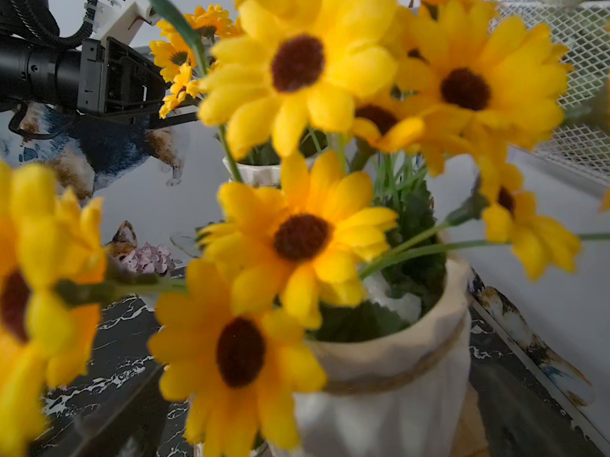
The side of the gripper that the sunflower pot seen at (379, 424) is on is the right.
